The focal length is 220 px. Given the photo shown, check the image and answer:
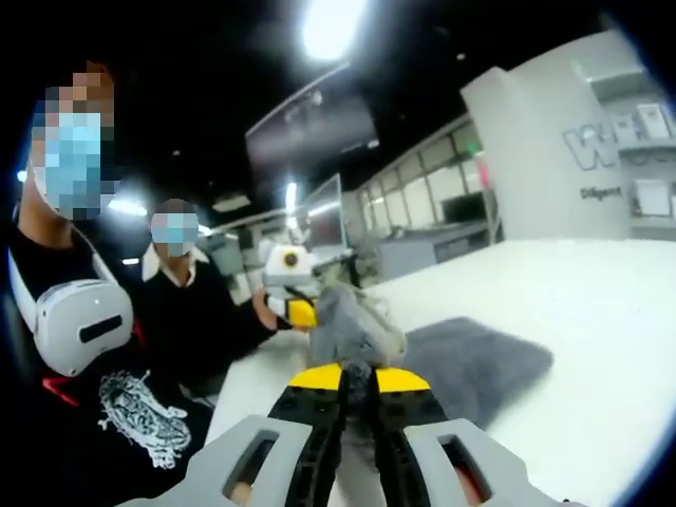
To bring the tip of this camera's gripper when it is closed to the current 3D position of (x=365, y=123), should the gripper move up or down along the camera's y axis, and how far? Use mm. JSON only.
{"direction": "up", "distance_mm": 476}

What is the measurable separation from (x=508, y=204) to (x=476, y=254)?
1.988 metres

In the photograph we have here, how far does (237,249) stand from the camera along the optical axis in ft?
13.417

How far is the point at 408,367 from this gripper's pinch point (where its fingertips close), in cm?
14.0

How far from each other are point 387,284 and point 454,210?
3619mm

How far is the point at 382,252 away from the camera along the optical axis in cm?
299.7

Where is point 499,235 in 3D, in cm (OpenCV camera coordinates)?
(180.0, -35.6, 232.8)

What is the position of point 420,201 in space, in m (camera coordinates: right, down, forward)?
(1.446, -1.335, 4.493)

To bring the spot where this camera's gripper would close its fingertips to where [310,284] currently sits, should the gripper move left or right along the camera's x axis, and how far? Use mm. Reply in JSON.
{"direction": "left", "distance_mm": 84}

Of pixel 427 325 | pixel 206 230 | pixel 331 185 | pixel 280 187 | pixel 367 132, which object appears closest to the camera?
pixel 427 325

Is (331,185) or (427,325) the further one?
(331,185)

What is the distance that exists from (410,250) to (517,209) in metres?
1.433

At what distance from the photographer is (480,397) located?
154mm

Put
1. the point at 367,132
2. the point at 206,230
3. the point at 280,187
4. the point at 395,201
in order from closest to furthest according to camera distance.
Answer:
the point at 367,132
the point at 280,187
the point at 206,230
the point at 395,201

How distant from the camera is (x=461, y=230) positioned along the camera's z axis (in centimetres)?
223.9

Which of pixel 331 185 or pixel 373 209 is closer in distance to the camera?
pixel 331 185

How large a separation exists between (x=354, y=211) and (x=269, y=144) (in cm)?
495.0

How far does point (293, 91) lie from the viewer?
6.276 feet

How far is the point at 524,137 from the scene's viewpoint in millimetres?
1667

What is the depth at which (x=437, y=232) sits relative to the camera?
229.0cm

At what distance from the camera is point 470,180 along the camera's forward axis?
321.5 cm

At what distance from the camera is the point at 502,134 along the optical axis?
6.192 ft

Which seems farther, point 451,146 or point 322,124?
point 451,146

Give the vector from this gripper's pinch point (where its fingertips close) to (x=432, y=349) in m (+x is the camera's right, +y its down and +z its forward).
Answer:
(0.091, 0.054, 0.133)

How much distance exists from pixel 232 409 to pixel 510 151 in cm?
301.4

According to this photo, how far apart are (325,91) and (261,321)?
2.386 feet

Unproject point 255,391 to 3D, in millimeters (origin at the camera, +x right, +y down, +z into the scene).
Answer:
(-145, 189, 271)
